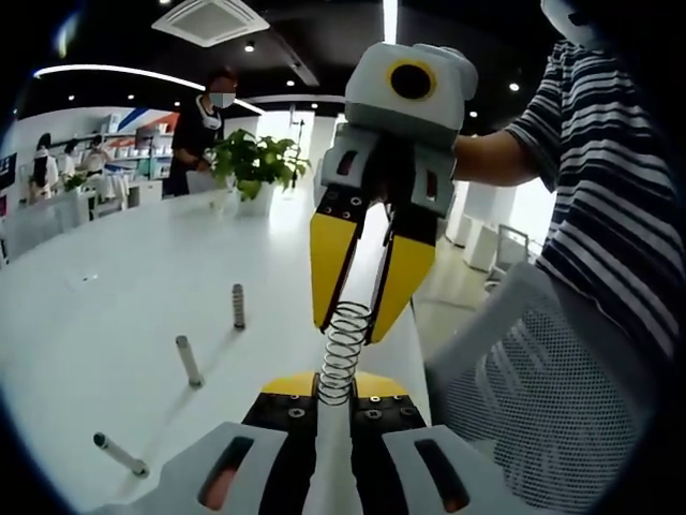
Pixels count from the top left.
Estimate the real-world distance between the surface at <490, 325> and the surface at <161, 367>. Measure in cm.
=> 34.6
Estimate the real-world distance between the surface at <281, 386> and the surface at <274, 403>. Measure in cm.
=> 1.3
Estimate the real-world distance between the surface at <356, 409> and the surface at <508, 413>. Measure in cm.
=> 18.1
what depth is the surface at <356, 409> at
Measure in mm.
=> 74
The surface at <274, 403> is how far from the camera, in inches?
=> 2.9
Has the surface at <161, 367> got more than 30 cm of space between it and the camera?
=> no
